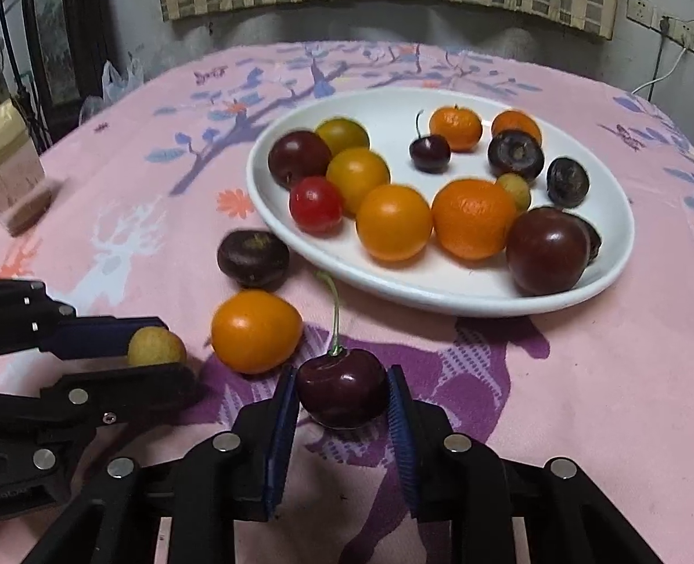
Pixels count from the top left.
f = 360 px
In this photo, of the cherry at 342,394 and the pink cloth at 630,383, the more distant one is the pink cloth.
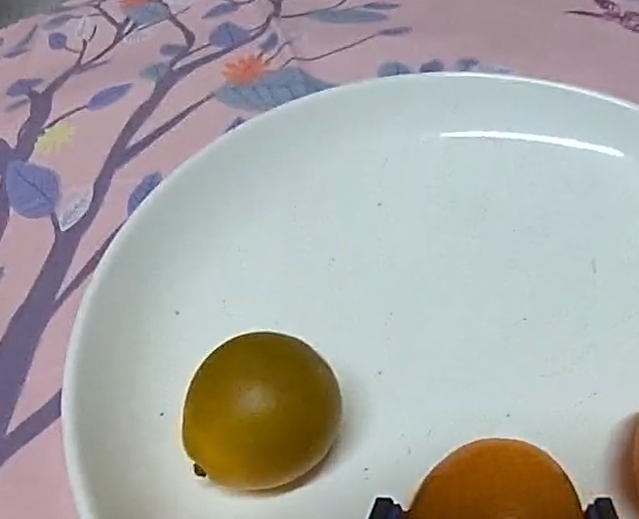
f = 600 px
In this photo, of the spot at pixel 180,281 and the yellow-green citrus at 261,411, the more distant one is the spot at pixel 180,281.
